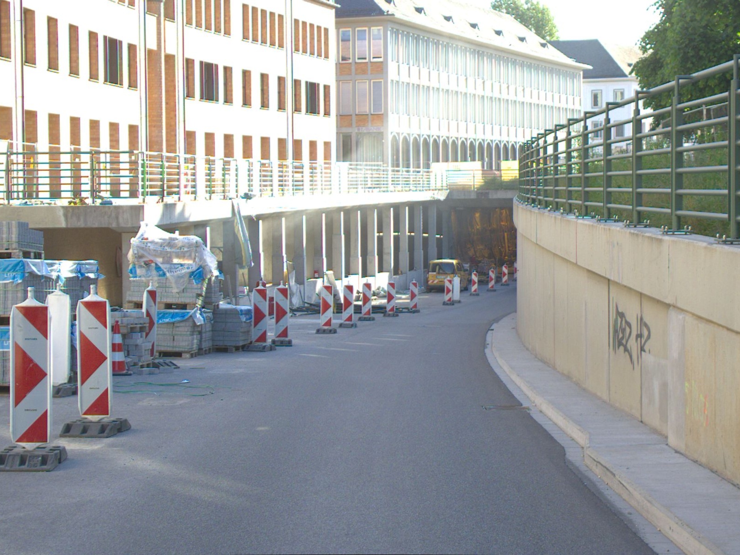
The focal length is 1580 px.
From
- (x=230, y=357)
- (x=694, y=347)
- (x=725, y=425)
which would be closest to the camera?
(x=725, y=425)

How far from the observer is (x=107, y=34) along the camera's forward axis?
6891cm

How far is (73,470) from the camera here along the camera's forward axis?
11.5 m

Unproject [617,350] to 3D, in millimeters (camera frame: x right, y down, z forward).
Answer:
(2477, 722, 15898)

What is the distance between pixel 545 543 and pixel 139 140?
65.7 m

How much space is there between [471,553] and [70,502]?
3009 mm

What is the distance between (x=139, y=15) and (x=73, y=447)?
6193 cm

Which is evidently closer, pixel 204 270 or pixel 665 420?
pixel 665 420

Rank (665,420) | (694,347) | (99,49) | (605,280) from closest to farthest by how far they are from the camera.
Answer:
(694,347) → (665,420) → (605,280) → (99,49)

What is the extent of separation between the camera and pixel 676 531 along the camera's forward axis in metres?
8.67

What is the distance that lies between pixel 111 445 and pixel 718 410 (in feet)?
18.0

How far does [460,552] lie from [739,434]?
7.84ft

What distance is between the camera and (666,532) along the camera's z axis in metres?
8.92

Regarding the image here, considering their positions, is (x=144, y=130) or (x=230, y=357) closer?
(x=230, y=357)

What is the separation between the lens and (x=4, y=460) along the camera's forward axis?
11.9m

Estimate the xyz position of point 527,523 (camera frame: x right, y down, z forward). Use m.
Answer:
(0.92, 1.43, 9.27)

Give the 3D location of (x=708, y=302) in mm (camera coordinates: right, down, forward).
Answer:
(2280, 167, 10701)

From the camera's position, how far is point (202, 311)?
1043 inches

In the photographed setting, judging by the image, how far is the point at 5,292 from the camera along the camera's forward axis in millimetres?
18596

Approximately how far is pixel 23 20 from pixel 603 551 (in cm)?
5162

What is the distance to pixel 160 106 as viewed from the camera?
7586cm

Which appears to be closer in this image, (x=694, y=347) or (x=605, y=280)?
(x=694, y=347)

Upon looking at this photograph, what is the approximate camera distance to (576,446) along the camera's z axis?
13283 millimetres
